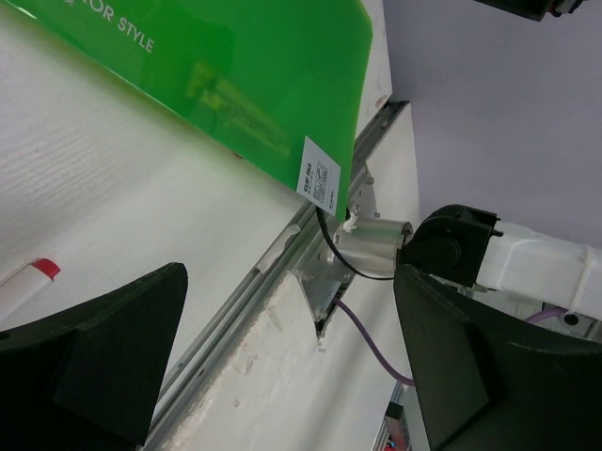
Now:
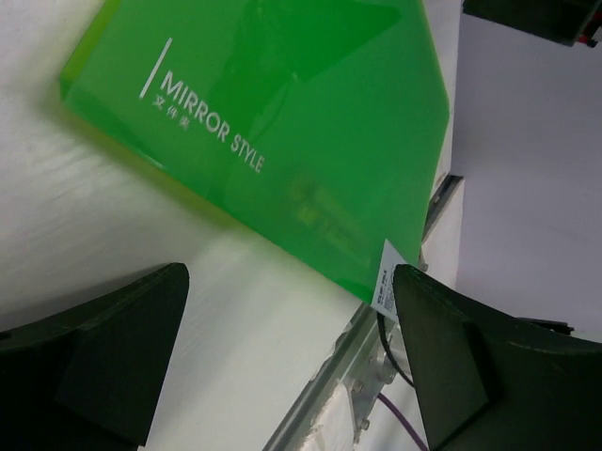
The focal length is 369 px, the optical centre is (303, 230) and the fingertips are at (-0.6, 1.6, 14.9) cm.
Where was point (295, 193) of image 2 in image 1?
[196, 79]
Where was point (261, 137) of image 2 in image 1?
[147, 22]
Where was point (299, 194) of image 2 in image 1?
[200, 80]
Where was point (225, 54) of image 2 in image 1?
out of view
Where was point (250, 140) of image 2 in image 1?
[136, 24]
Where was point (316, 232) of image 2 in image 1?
[224, 116]
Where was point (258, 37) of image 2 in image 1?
out of view
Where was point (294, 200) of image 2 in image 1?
[196, 85]
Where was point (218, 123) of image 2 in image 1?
[102, 6]
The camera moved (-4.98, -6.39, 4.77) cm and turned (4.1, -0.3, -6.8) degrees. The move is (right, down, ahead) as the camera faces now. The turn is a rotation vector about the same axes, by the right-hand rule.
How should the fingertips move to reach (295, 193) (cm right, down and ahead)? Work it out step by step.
Same point in image 1: (196, 79)
Lens distortion: small
Corrected for the turn = (196, 79) rotated by (-4.1, 0.3, 6.8) degrees = (218, 98)
Shift in y = 98 − 193 = -95 px
Pixels from centre = 98 − 230 = -132 px
Depth = (focal length × move down − pixels from centre × move ahead) / shift = (369 × (-6.39) − (-132) × 4.77) / (-95) = (-2357.91 − (-629.64)) / (-95) = -1728.27 / (-95) = 18.2 cm
Right of the camera = (x − centre x) × depth / focal length = (295 − 303) × 18.2 / 369 = -0.4 cm
Down from the camera = (y − centre y) × depth / focal length = (193 − 230) × 18.2 / 369 = -1.8 cm
From the fingertips = (right, down, depth) − fingertips = (-0.4, -1.8, 18.2) − (-0.6, 1.6, 14.9) = (0.2, -3.4, 3.3) cm
Would closing now pinch that exact spot? no
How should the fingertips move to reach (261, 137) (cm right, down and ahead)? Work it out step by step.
Same point in image 1: (147, 22)
Lens distortion: small
Corrected for the turn = (147, 22) rotated by (-4.1, 0.3, 6.8) degrees = (178, 40)
Shift in y = 40 − 137 = -97 px
Pixels from centre = 40 − 230 = -190 px
Depth = (focal length × move down − pixels from centre × move ahead) / shift = (369 × (-6.39) − (-190) × 4.77) / (-97) = (-2357.91 − (-906.3)) / (-97) = -1451.61 / (-97) = 15.0 cm
Right of the camera = (x − centre x) × depth / focal length = (261 − 303) × 15.0 / 369 = -1.7 cm
Down from the camera = (y − centre y) × depth / focal length = (137 − 230) × 15.0 / 369 = -3.8 cm
From the fingertips = (right, down, depth) − fingertips = (-1.7, -3.8, 15.0) − (-0.6, 1.6, 14.9) = (-1.1, -5.4, 0.1) cm
Would closing now pinch that exact spot? no
